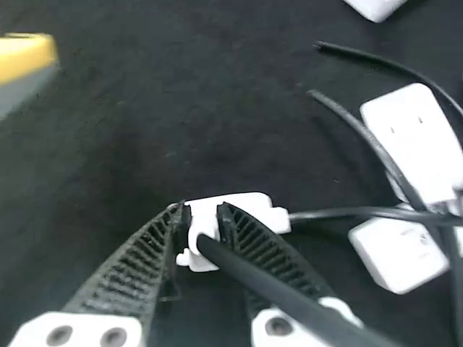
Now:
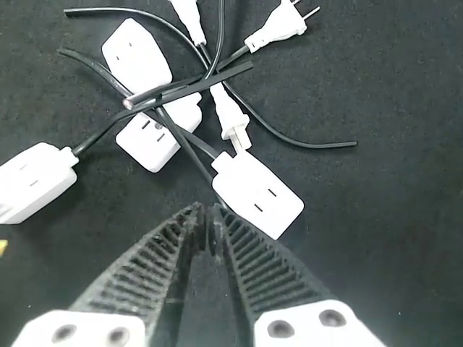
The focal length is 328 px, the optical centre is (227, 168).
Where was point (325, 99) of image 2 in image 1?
out of view
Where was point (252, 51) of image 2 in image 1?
out of view
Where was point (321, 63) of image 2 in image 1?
out of view
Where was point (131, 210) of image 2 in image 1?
hidden
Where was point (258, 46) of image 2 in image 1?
out of view
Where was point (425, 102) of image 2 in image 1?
out of view
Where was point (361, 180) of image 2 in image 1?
out of view
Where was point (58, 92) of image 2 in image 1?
[283, 137]
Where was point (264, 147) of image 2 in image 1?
out of view
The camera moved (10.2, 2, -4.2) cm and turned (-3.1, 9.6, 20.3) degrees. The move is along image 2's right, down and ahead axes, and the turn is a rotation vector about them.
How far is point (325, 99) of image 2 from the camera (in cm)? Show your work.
Same point in image 1: out of view, so can't triangulate
Depth by eye ≈ 21.5 cm
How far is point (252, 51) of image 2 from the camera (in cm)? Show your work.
Same point in image 1: out of view, so can't triangulate
Depth by eye ≈ 21.9 cm
